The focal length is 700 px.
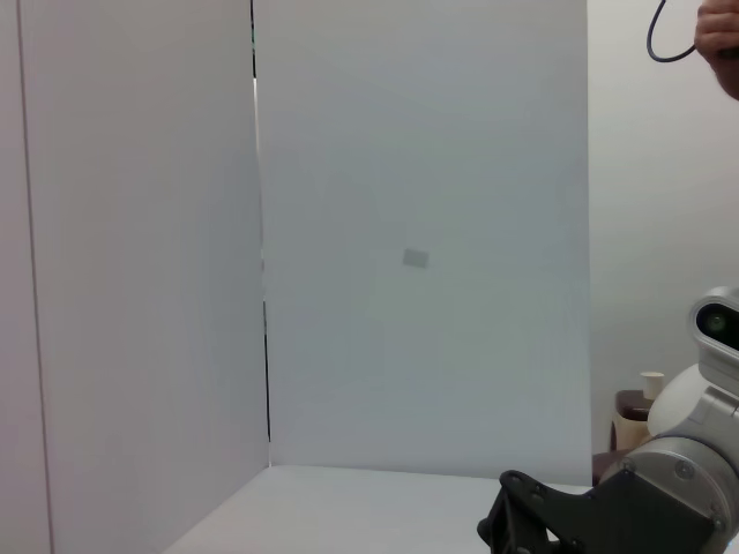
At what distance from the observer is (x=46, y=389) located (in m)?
0.539

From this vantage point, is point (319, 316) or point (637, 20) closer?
point (319, 316)

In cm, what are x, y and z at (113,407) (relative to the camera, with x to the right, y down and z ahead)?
(-21.6, 11.1, 61.7)

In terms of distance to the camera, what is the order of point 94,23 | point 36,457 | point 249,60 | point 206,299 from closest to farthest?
point 36,457 → point 94,23 → point 206,299 → point 249,60

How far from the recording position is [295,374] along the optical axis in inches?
35.90

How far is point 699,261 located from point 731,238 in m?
0.087

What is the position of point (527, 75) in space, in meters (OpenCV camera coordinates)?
(0.190, -0.236, 0.815)

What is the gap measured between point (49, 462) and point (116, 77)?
334mm

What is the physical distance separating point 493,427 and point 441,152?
1.106 feet

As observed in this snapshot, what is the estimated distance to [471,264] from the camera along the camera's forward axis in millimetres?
846

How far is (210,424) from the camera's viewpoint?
775 mm

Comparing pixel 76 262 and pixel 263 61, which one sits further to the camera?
pixel 263 61

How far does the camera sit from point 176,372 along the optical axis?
28.08 inches

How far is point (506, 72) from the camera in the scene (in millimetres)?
820

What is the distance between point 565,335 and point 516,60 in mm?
324

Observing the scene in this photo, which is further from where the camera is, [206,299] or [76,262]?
[206,299]

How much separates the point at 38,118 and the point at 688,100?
1520 millimetres

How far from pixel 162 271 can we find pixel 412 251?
12.23 inches

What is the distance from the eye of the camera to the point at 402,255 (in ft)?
2.844

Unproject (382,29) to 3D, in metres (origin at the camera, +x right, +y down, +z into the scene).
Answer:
(0.025, -0.304, 0.855)

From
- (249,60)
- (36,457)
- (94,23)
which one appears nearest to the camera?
(36,457)

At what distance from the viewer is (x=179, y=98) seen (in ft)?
2.413

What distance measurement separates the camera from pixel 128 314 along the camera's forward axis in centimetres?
63.9
